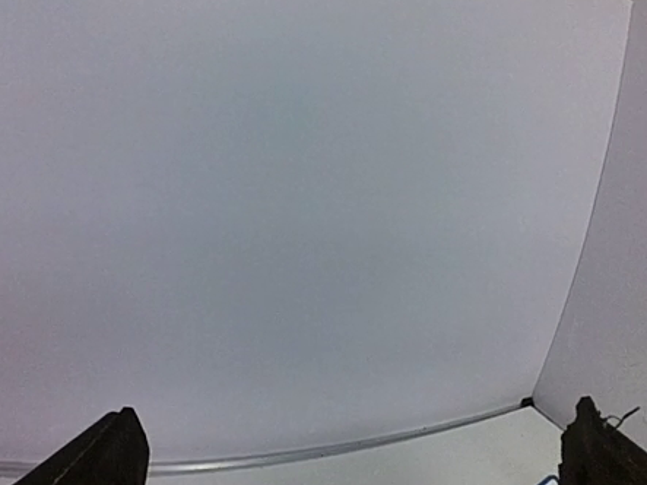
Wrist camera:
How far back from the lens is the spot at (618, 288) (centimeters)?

88.3 centimeters

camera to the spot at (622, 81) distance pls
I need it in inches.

33.6 inches

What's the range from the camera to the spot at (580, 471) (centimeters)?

8.7 centimeters

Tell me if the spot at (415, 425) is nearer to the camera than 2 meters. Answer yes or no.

yes

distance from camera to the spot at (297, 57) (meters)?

0.598 meters

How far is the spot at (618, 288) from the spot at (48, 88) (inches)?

40.5 inches

